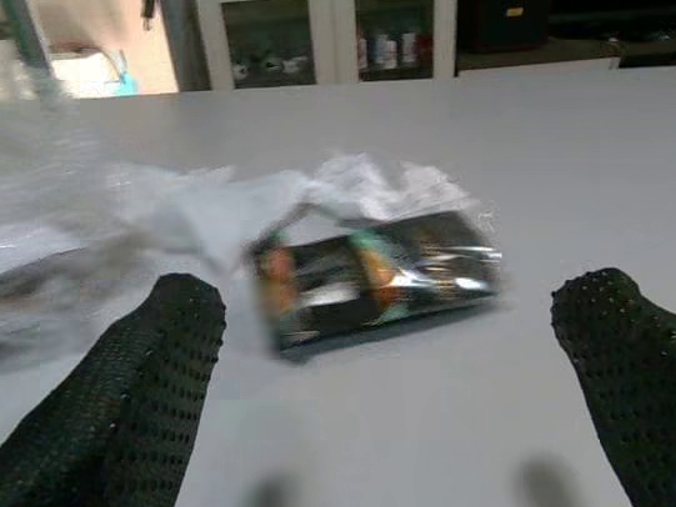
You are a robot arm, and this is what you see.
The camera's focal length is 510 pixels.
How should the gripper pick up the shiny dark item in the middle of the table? Close the fingers gently on its sides and lift slowly, so the wrapping isn't crushed or torn.
closer one? point column 58, row 264 / point column 300, row 370 Point column 300, row 370
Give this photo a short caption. Shiny dark packet between gripper fingers
Tell me the distance between the snack packet located at column 377, row 276 and point column 238, row 369. Around 6.5cm
Which is nearer in depth, point column 657, row 340 or point column 308, row 322? Point column 657, row 340
The snack packet located at column 377, row 276: more than 34cm from the lens or not? No
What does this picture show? Two black, textured gripper fingers reach over a pale tabletop towards a blurry, shiny dark packet with orange and green markings, with crumpled see-through and white material beside it and glass-fronted cabinets behind.
